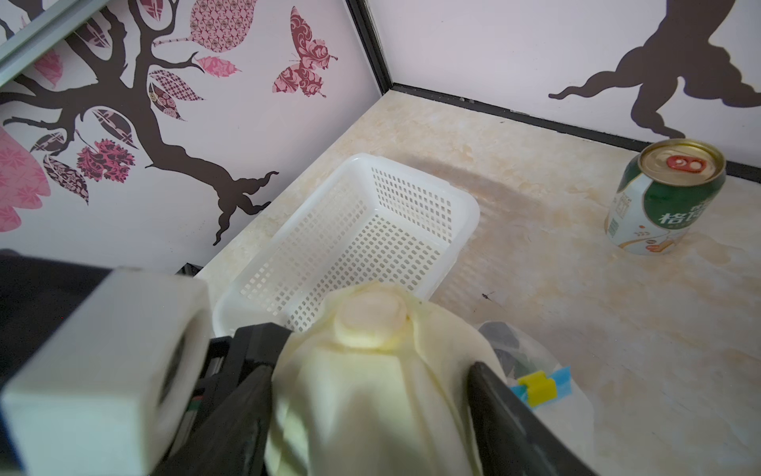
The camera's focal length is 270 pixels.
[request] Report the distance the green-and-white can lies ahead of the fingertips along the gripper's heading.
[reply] 16.5 cm
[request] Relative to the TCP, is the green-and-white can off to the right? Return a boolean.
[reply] true
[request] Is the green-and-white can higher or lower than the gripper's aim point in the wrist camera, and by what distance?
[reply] 1.7 cm up
